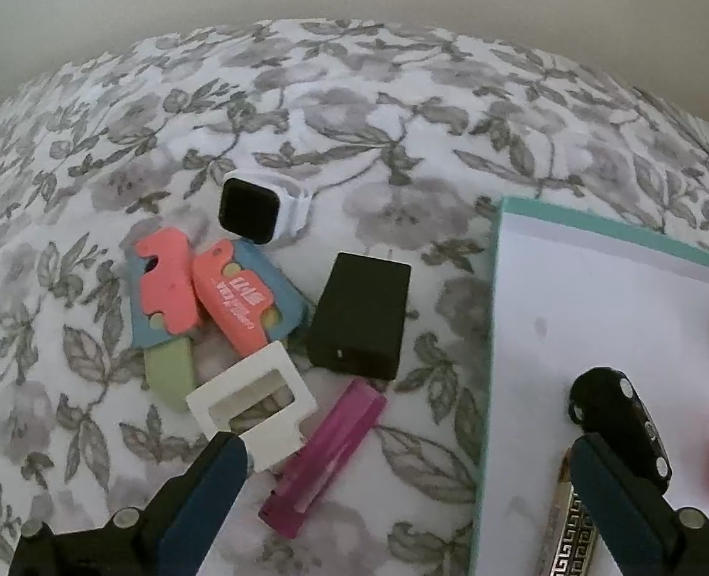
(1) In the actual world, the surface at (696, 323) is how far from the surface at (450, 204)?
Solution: About 19.0 centimetres
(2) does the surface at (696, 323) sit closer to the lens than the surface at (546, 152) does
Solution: Yes
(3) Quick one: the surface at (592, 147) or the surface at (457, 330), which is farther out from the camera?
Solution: The surface at (592, 147)
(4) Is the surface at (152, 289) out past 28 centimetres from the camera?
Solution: No
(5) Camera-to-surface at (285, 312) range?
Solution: About 18.4 centimetres
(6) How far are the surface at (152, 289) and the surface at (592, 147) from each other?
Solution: About 32.7 centimetres
